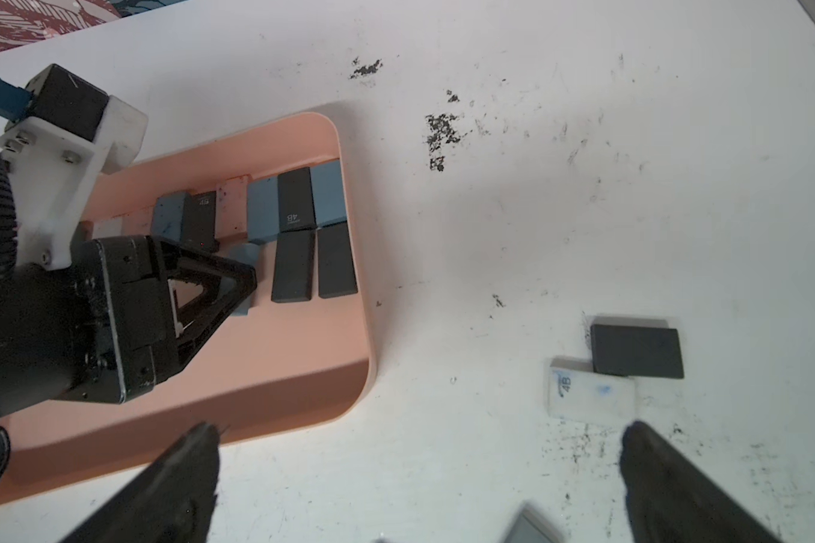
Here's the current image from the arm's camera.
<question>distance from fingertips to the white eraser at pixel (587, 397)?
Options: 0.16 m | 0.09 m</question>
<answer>0.16 m</answer>
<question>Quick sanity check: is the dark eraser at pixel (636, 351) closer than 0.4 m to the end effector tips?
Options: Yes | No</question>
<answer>Yes</answer>
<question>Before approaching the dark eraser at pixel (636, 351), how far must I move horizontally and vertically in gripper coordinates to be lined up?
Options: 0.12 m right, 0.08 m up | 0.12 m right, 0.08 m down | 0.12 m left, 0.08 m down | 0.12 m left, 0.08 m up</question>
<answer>0.12 m right, 0.08 m down</answer>
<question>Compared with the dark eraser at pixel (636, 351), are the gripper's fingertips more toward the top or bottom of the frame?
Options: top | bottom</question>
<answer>bottom</answer>
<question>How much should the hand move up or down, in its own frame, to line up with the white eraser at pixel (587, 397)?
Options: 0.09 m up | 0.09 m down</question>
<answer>0.09 m down</answer>
